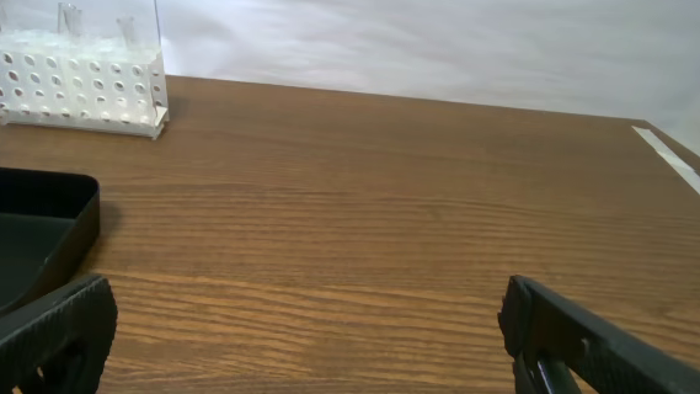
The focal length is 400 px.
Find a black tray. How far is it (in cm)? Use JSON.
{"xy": [6, 221], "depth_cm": 33.2}
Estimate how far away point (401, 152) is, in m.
0.494
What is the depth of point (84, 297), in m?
0.089
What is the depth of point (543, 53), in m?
0.594
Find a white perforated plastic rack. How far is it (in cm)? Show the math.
Position in the image: (69, 81)
Edges: (65, 127), (74, 33)
Apparent size = √((74 - 65)² + (127 - 33)²) = 94 px
Actual size ≈ 10.4 cm
Depth = focal length × actual size / apparent size = 400 × 10.4 / 94 = 44.3 cm
